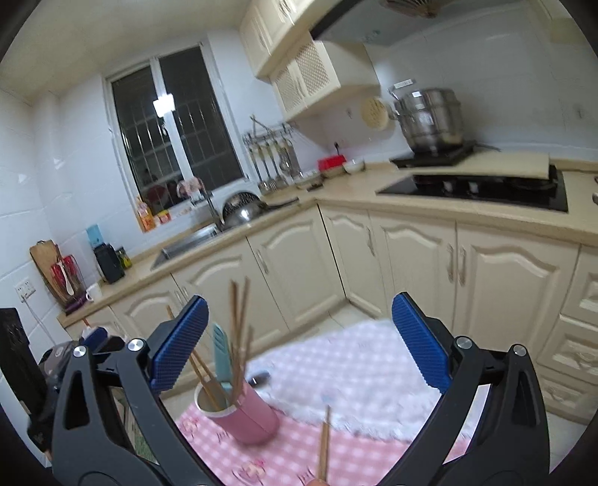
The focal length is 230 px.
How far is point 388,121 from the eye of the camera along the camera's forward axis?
1.206 metres

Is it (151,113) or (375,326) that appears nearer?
(375,326)

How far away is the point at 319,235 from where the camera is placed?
4.328 ft

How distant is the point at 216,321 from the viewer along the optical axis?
1.121 m

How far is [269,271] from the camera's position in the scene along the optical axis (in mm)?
1218

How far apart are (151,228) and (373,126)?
65.86 inches

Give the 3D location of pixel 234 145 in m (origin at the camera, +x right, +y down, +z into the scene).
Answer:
(-0.509, -0.647, 1.644)

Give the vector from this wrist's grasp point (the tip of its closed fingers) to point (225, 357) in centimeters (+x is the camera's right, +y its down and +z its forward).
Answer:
(-10.1, 13.4, 13.3)

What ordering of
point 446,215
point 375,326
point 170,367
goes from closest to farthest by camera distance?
1. point 170,367
2. point 375,326
3. point 446,215

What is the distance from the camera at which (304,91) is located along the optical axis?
131.2 centimetres

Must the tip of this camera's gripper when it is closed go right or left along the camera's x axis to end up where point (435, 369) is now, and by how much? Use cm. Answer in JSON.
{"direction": "right", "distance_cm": 5.0}

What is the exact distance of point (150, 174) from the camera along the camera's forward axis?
1418 millimetres

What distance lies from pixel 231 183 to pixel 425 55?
1.571 m

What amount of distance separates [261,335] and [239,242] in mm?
581

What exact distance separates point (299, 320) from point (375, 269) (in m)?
0.600

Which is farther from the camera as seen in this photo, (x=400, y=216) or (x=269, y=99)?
(x=269, y=99)

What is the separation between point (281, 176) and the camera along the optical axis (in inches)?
69.12

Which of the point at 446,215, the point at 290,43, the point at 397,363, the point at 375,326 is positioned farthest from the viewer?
the point at 290,43

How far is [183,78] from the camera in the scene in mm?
1367

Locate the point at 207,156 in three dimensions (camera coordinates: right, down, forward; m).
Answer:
(-0.715, -0.562, 1.596)

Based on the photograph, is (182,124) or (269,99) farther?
(269,99)

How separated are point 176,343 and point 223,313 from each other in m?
1.189

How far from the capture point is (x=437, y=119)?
2.182 feet

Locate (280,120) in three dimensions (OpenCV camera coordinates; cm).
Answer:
(-16.1, -87.1, 168.9)

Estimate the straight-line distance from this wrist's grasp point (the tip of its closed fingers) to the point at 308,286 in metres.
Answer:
1.256

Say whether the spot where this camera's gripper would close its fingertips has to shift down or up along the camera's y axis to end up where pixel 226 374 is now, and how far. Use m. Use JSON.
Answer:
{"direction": "down", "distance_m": 0.163}

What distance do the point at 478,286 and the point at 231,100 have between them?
6.084 feet
